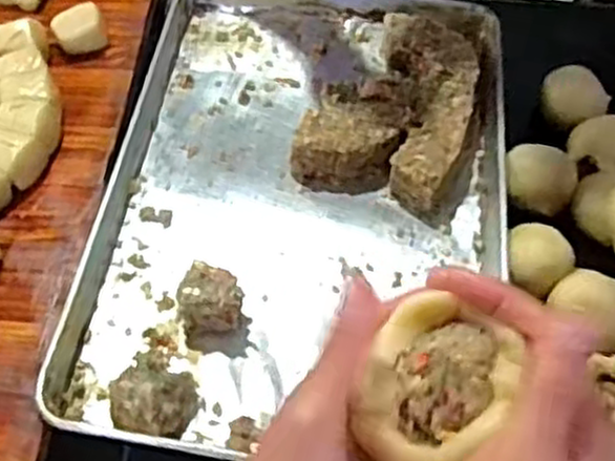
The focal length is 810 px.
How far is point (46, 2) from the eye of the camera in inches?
39.79

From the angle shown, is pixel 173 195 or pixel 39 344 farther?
pixel 173 195

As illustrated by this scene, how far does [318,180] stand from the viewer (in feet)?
2.98

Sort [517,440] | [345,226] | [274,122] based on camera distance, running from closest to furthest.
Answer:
[517,440] → [345,226] → [274,122]

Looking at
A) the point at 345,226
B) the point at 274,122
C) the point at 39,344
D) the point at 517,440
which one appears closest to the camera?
the point at 517,440

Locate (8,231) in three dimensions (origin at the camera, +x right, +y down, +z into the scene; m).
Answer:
(-0.307, 0.002, 0.813)

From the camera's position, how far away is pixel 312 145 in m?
0.87

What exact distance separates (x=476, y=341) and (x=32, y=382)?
0.50 m

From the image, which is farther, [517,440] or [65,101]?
[65,101]

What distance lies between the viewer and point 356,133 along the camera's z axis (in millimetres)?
874

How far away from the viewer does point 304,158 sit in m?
0.88

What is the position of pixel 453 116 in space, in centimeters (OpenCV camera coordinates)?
(15.8, -12.5, 89.1)

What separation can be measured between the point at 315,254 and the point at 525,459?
1.770 feet

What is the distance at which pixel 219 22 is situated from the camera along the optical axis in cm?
103.4

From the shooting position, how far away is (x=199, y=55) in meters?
1.00

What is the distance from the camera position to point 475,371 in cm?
33.9

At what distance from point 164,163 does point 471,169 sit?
1.125ft

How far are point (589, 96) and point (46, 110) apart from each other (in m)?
0.60

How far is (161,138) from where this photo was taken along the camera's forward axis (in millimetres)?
922

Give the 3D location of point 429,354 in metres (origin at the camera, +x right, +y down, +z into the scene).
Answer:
(0.050, 0.051, 0.348)

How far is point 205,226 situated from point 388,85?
0.855 ft

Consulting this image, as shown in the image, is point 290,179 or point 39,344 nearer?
point 39,344

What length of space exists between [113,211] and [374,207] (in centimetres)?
27.7
